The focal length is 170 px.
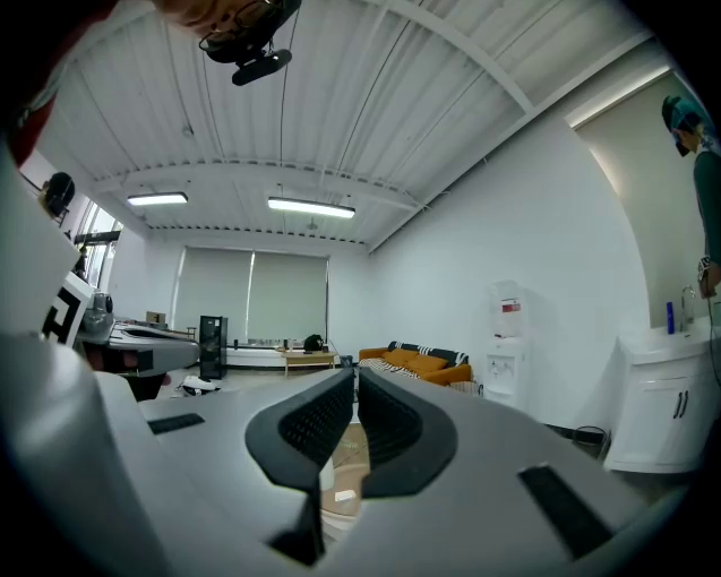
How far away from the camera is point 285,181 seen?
1.728 m

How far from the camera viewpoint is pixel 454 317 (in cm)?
184.9

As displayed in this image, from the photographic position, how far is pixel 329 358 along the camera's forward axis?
2713 millimetres

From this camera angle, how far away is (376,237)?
3555 mm

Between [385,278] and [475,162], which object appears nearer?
[475,162]

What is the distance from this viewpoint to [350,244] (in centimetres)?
387.9

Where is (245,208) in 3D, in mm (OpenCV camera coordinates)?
(-1909, -1327, 2382)

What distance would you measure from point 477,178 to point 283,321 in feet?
12.955

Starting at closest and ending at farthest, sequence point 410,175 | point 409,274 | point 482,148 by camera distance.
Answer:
point 482,148 < point 410,175 < point 409,274

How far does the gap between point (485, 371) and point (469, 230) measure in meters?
1.456

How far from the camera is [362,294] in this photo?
383.7cm

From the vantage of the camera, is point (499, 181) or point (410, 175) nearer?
point (499, 181)

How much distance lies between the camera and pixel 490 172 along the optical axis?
135.8cm

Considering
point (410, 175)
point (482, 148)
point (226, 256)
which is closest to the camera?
point (482, 148)

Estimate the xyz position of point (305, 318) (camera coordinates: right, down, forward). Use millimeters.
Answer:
(-1178, 638, 3520)

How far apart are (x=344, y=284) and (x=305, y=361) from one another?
1816 millimetres

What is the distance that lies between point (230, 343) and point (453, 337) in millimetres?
3905

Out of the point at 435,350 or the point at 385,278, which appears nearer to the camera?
the point at 435,350

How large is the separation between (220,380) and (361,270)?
11.333 ft

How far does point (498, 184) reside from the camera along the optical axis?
1.300 metres

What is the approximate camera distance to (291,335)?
11.049ft

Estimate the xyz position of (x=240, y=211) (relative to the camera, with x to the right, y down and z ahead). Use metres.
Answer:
(-2.033, -1.322, 2.423)

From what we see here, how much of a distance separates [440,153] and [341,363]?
12.475 feet
